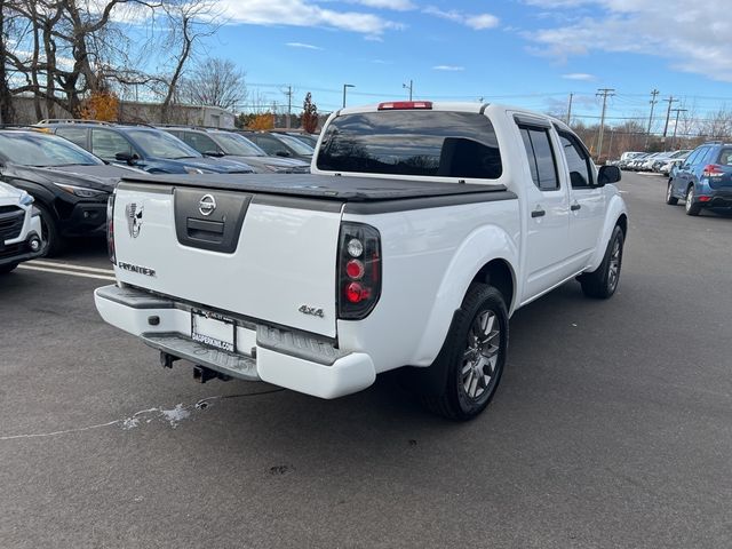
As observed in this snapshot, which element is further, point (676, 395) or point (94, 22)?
point (94, 22)

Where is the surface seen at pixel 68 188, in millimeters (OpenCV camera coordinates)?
(-3872, -1122, 7848)

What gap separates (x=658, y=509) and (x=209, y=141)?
12989 mm

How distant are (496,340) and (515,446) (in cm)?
73

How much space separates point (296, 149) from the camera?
1653cm

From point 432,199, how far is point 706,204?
14.2m

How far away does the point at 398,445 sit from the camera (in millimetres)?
3508

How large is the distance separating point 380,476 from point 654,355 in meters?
3.11

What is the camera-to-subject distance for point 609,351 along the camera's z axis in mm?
5203

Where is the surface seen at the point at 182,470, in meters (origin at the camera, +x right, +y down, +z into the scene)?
(-0.97, 1.03, 3.18)

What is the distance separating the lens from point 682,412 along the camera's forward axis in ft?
13.3

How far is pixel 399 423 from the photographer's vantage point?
376 cm

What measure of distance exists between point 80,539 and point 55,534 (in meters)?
0.12

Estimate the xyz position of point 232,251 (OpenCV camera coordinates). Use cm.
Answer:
(-69, -12, 313)

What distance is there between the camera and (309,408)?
12.9 ft

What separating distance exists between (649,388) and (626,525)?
185cm

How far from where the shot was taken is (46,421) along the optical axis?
3.66 m

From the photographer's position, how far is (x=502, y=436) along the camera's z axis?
363 centimetres

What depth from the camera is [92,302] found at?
608 centimetres

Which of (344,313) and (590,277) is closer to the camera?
(344,313)

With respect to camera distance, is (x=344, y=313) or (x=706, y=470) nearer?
(x=344, y=313)

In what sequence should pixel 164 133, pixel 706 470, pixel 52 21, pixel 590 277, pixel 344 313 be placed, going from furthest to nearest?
pixel 52 21 → pixel 164 133 → pixel 590 277 → pixel 706 470 → pixel 344 313

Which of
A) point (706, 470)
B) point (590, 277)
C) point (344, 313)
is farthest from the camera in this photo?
point (590, 277)
